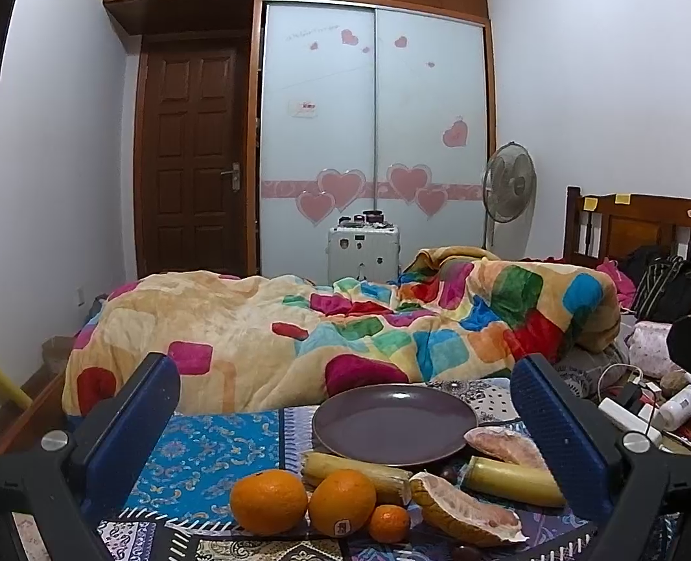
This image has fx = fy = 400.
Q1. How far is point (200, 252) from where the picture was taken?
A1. 276.2 centimetres

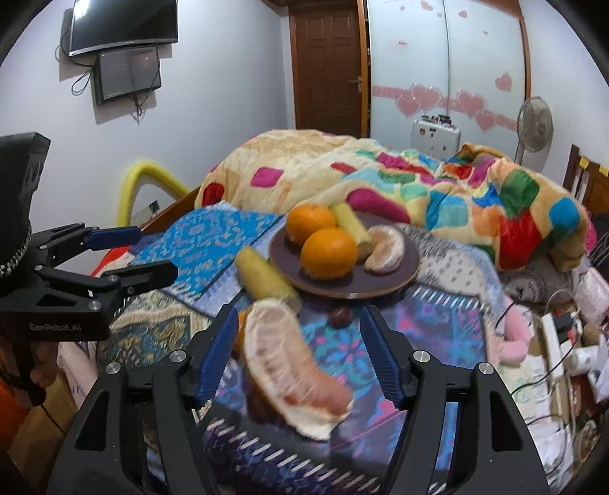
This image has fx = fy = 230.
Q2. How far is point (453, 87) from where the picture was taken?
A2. 123.8 centimetres

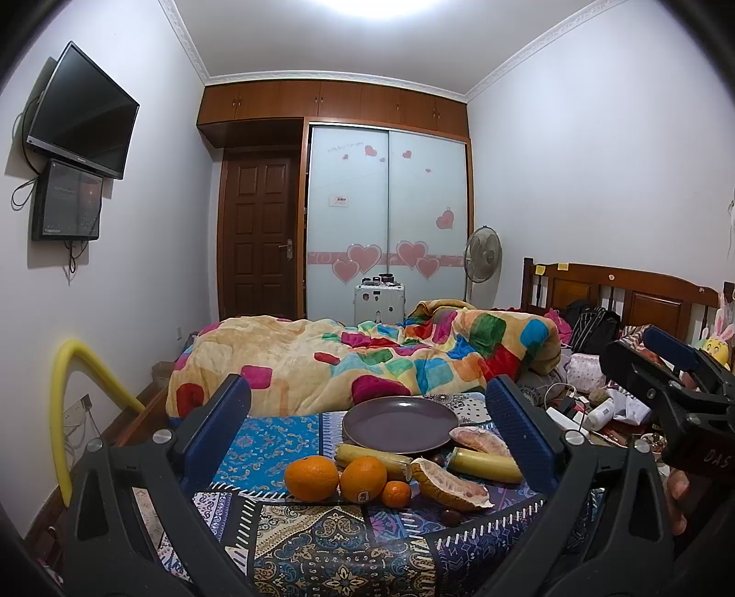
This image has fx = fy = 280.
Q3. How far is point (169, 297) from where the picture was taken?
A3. 174.4 centimetres

